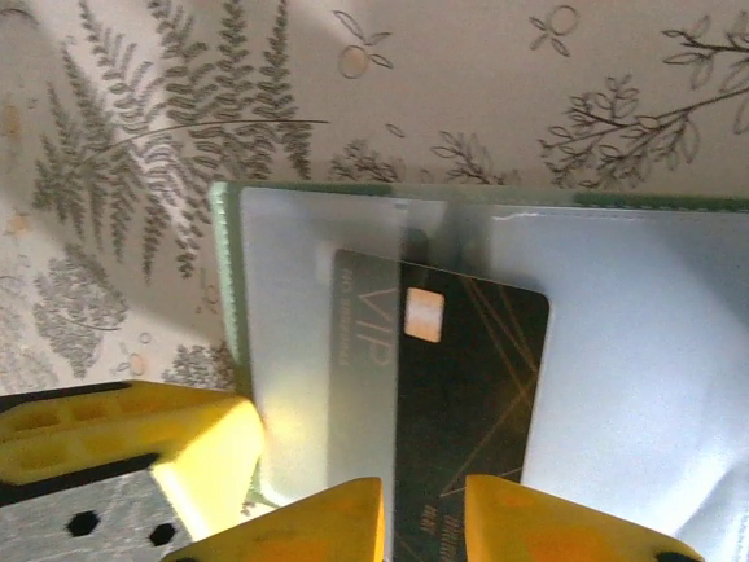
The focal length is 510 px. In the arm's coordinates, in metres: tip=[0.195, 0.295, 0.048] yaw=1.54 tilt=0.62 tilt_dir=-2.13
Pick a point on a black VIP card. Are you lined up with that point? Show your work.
Black VIP card: at (464, 336)
Where the gripper would land, going straight down: (474, 459)
Error right in the picture: about -0.002 m
Error up in the picture: about 0.028 m
Picture right, in the arm's axes = (cos(yaw), sin(yaw)) = (cos(1.54), sin(1.54)) = (0.031, 1.000)
Picture up, in the arm's axes = (-sin(yaw), cos(yaw)) = (-1.000, 0.031)
Move = error right * picture right + error up * picture up = -0.002 * (0.031, 1.000) + 0.028 * (-1.000, 0.031) = (-0.028, -0.001) m
Target = tip + move = (0.195, 0.295) + (-0.028, -0.001) = (0.167, 0.294) m
Length of the move = sqrt((-0.028)^2 + (-0.001)^2) = 0.028 m
Lined up (within 0.02 m)? 0.028 >= 0.02, so no
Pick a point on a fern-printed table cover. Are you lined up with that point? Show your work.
Fern-printed table cover: at (136, 102)
Where the gripper would land, going straight down: (474, 459)
Error right in the picture: about -0.130 m
Error up in the picture: about 0.097 m
Picture right, in the arm's axes = (cos(yaw), sin(yaw)) = (cos(1.54), sin(1.54)) = (0.031, 1.000)
Picture up, in the arm's axes = (-sin(yaw), cos(yaw)) = (-1.000, 0.031)
Move = error right * picture right + error up * picture up = -0.130 * (0.031, 1.000) + 0.097 * (-1.000, 0.031) = (-0.101, -0.127) m
Target = tip + move = (0.195, 0.295) + (-0.101, -0.127) = (0.094, 0.168) m
Length of the move = sqrt((-0.101)^2 + (-0.127)^2) = 0.162 m
Lined up (within 0.02 m)? 0.162 >= 0.02, so no
